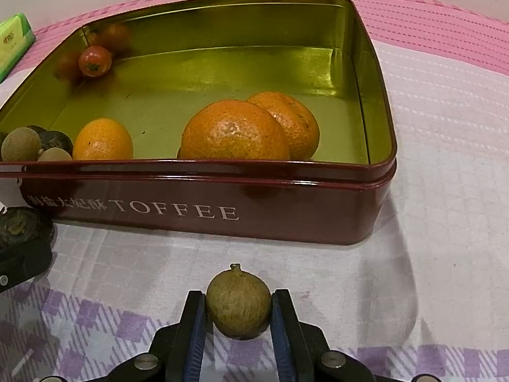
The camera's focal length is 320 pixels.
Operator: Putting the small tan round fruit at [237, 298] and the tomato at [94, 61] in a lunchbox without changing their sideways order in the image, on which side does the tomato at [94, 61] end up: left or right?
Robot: left
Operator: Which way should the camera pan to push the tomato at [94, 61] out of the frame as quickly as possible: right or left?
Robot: right
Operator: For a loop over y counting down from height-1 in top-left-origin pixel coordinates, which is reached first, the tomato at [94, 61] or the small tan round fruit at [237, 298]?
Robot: the small tan round fruit
